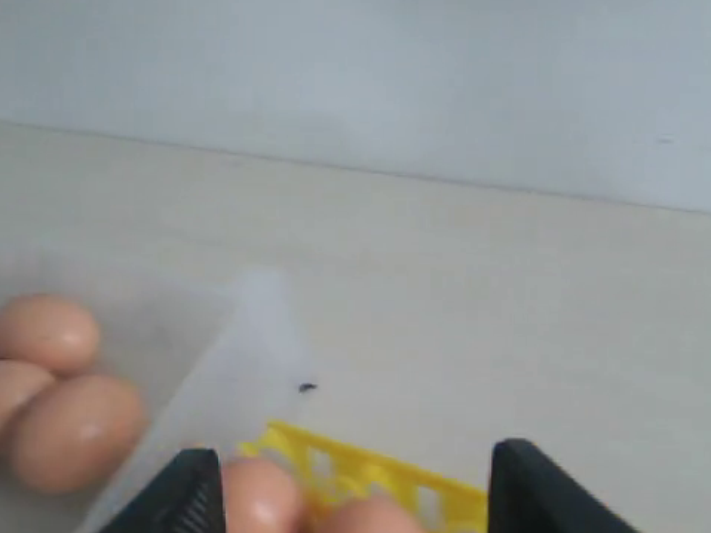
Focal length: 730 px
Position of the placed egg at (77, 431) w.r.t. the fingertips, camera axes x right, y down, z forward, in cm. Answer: (-11.0, 2.2, 18.0)
